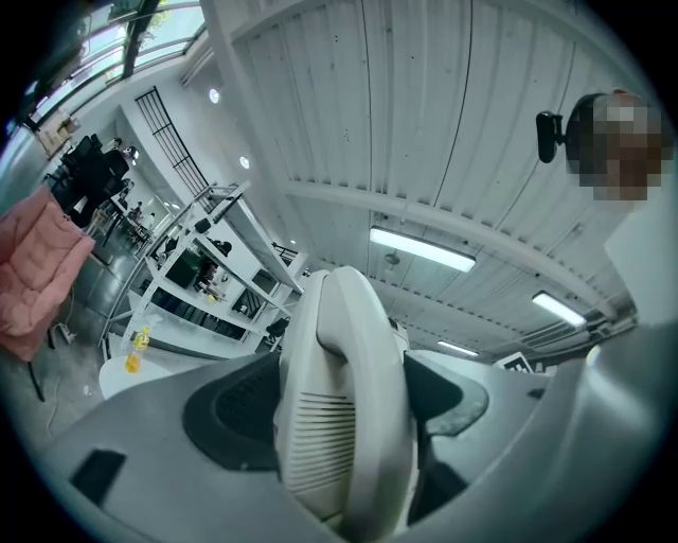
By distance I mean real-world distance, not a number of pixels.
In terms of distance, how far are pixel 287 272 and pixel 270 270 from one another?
72.0 cm

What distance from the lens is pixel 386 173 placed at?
4.980ft

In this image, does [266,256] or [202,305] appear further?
[266,256]

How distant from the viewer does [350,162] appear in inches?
62.63

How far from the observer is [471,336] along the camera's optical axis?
3.461 m

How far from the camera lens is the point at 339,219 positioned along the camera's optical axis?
2445 millimetres

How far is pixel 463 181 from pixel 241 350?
3.378 m

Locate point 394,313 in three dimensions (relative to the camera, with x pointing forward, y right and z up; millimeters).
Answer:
(4487, 1573, -1221)

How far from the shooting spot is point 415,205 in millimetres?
1580

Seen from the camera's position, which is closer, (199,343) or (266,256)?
(199,343)

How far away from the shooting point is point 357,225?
2.382 meters

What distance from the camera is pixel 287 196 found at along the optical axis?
2247 mm

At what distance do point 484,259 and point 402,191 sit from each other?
140.5 cm

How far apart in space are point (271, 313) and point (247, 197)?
6.061 metres

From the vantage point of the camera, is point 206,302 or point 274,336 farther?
point 274,336

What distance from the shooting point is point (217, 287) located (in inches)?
159.98

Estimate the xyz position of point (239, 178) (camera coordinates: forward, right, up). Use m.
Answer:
(5.509, -4.265, 3.940)

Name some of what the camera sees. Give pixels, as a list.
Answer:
- handset [343,414]
